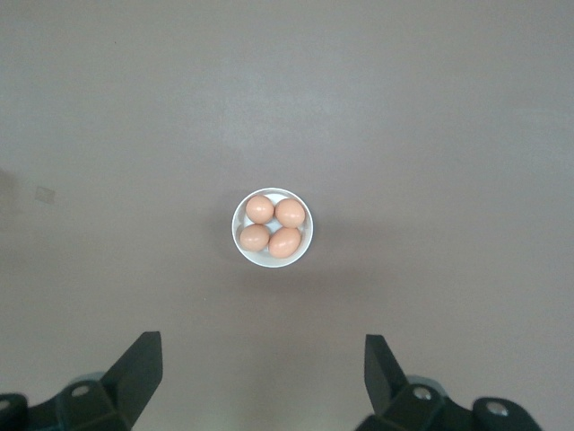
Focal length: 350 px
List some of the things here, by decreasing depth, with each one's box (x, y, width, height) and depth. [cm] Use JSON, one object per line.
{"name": "white bowl", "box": [231, 188, 82, 80], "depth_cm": 52.6}
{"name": "brown egg", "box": [269, 227, 32, 32], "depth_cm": 51.3}
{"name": "brown egg", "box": [239, 224, 31, 27], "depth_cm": 50.7}
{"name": "brown egg", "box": [274, 198, 31, 30], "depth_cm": 50.4}
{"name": "brown egg", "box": [246, 195, 28, 29], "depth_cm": 50.0}

